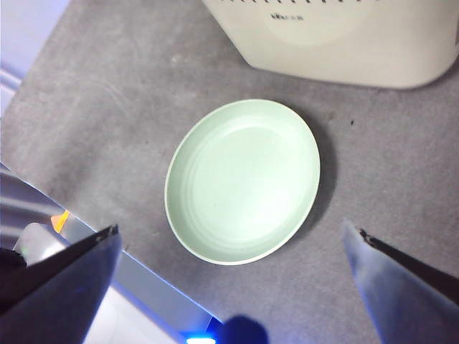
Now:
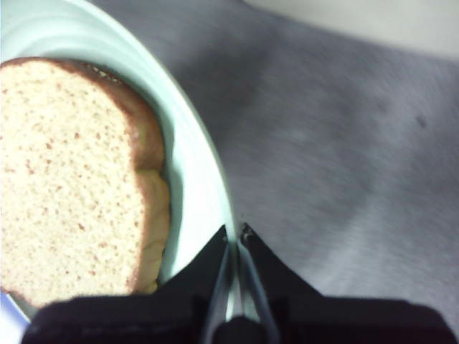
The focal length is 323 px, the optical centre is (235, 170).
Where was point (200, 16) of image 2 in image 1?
[231, 77]
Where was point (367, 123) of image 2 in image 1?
[324, 127]
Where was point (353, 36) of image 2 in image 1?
[317, 83]
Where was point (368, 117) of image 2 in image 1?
[324, 124]
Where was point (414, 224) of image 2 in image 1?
[349, 179]
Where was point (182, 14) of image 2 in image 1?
[221, 77]
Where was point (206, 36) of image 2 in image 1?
[234, 88]
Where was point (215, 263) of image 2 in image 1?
on the gripper
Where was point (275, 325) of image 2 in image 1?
on the gripper
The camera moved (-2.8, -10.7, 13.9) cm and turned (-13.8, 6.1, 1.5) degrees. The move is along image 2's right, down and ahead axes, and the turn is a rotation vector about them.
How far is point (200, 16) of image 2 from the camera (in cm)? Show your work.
Match in image 1: (231, 77)
Lens distortion: small
Without the rotation = (231, 77) rotated by (13.8, -6.1, -1.5) degrees = (190, -16)
Shift in y = -16 - 16 = -32 px
Pixels from centre = -16 - 170 = -186 px
Depth = (focal length · move down - pixels from centre · move ahead) / shift = (323 · (-10.7) - (-186) · 13.9) / (-32) = (-3456.1 - (-2585.4)) / (-32) = -870.7 / (-32) = 27.2 cm
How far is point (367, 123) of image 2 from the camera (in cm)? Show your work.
Match in image 1: (324, 127)
Lens distortion: small
Without the rotation = (324, 127) rotated by (13.8, -6.1, -1.5) degrees = (290, 44)
Shift in y = 44 - 123 = -79 px
Pixels from centre = 44 - 170 = -126 px
Depth = (focal length · move down - pixels from centre · move ahead) / shift = (323 · (-10.7) - (-126) · 13.9) / (-79) = (-3456.1 - (-1751.4)) / (-79) = -1704.7 / (-79) = 21.6 cm
